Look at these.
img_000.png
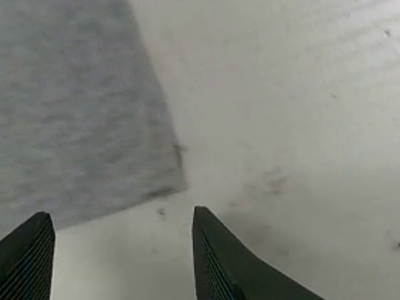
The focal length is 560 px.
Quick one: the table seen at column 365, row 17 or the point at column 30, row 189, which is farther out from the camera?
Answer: Of the two, the point at column 30, row 189 and the table seen at column 365, row 17, the farther is the point at column 30, row 189.
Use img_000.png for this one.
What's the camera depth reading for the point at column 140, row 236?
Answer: The point at column 140, row 236 sits 7.0 in from the camera.
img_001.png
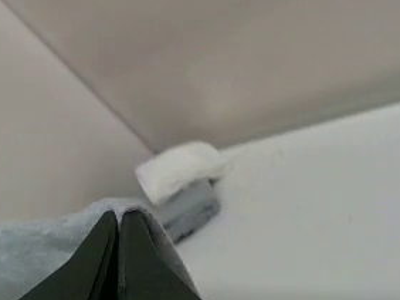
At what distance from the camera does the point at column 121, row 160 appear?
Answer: From the lens, the point at column 121, row 160 is about 46.1 in away.
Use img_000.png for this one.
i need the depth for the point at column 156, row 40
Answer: Along the camera's viewing axis, the point at column 156, row 40 is 6.7 in out.
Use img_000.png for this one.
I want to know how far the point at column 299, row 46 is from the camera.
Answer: Relative to the camera, the point at column 299, row 46 sits at a depth of 6.1 in.
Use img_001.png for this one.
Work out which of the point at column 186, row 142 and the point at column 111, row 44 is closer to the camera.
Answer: Of the two, the point at column 186, row 142 and the point at column 111, row 44, the one nearest the camera is the point at column 111, row 44.
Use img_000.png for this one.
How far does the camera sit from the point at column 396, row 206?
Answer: The camera is separated from the point at column 396, row 206 by 5.9 in.
